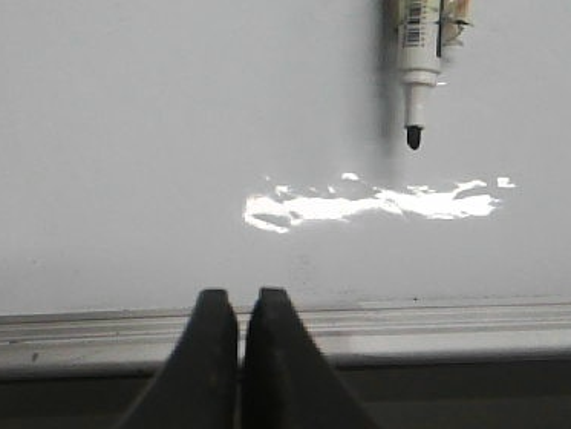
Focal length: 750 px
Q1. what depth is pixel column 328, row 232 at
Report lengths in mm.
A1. I'd say 274 mm.

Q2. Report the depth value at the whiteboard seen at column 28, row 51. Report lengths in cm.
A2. Close to 26.3 cm.

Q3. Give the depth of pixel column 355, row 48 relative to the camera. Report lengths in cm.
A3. Roughly 27.4 cm from the viewpoint.

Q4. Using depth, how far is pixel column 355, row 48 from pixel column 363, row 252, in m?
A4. My estimate is 0.074 m.

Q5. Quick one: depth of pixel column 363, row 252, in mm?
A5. Its depth is about 275 mm.

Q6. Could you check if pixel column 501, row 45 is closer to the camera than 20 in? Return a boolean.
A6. True

